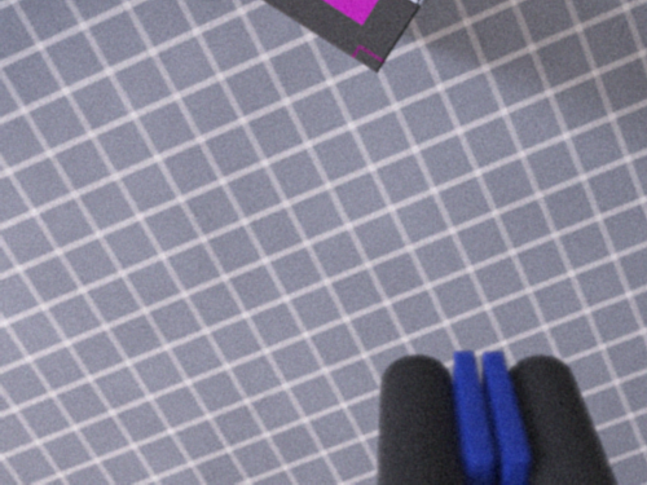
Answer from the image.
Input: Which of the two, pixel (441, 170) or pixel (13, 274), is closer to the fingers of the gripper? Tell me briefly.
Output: The nearer one: pixel (441, 170).
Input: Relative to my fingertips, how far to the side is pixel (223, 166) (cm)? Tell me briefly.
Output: My estimate is 7.5 cm to the left.
